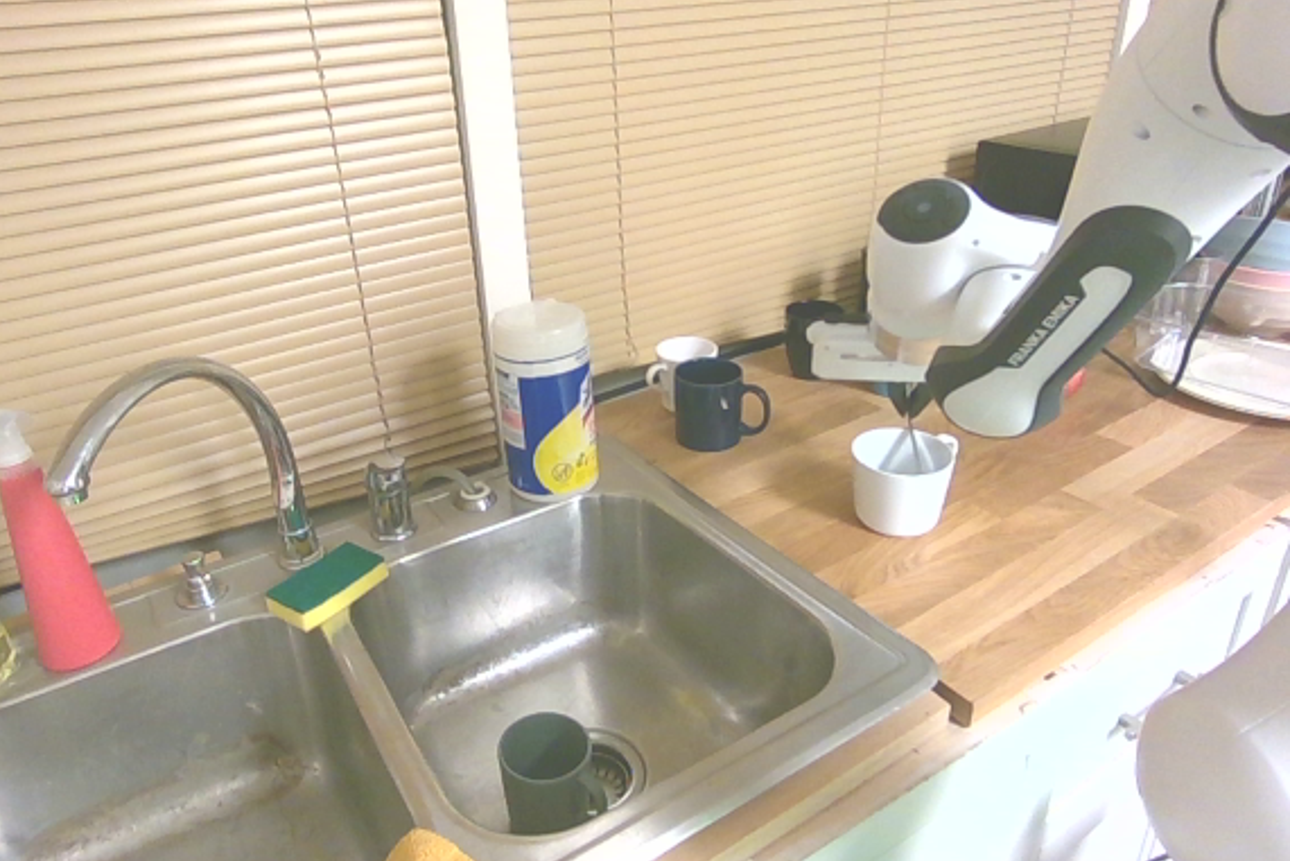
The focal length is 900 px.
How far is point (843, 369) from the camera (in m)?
0.909
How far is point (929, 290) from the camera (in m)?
0.730
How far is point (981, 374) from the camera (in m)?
0.658
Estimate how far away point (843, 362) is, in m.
0.898
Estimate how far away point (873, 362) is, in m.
0.887
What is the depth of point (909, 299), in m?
0.745
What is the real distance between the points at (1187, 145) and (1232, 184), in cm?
3.6
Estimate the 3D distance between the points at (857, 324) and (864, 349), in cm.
2.8
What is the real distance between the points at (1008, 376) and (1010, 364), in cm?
1.2
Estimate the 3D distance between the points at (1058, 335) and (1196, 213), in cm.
11.3
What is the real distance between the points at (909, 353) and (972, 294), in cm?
11.2
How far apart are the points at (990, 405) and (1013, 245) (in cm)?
12.8
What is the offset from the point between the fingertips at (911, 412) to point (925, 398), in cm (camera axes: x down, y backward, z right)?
-1.6, 5.2, -0.6
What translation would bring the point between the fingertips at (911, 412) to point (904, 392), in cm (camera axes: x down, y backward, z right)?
-2.4, 5.5, -2.8
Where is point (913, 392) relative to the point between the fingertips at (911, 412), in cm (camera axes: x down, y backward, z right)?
-2.4, 5.9, -2.0
